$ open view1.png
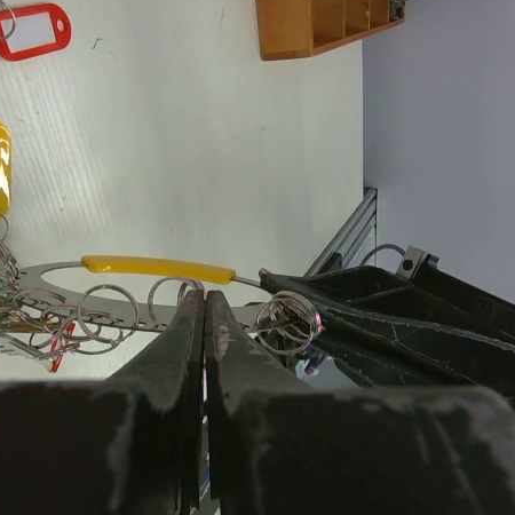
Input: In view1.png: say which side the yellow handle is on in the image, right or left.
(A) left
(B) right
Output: (A)
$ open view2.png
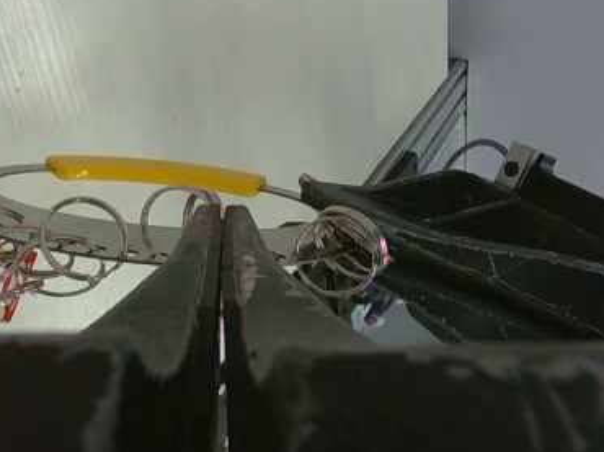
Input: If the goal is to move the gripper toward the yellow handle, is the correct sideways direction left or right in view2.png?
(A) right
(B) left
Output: (B)
